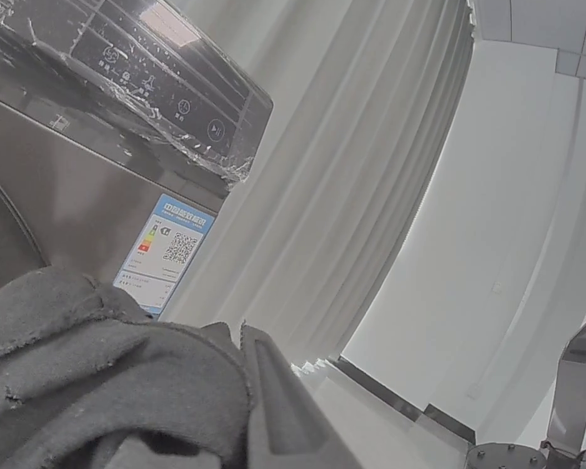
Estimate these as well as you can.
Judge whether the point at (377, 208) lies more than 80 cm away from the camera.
yes
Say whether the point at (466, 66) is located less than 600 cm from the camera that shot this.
yes
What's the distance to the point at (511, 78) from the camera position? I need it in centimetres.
231
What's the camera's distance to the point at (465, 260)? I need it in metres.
2.33
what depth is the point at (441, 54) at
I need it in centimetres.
176
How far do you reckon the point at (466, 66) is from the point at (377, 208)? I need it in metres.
1.74
